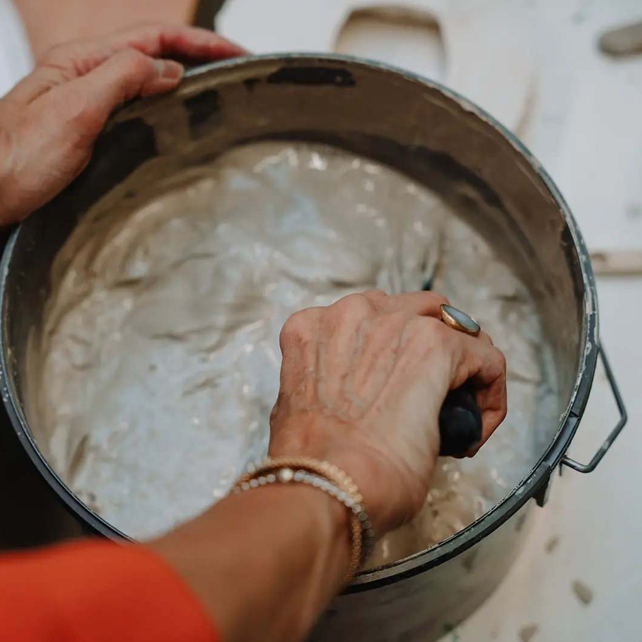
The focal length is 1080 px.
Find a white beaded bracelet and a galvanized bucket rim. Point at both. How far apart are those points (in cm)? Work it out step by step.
White beaded bracelet: pixel (323, 484), depth ≈ 42.1 cm
Galvanized bucket rim: pixel (484, 521), depth ≈ 47.4 cm
Gap across the image ≈ 7.7 cm
Depth gap = 47.4 − 42.1 = 5.3 cm
Straight-line distance = √(gap across the image² + depth gap²) = √(7.7² + 5.3²) = 9.3 cm
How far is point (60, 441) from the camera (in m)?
0.615
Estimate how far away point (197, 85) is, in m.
0.618
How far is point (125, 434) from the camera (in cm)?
62.1
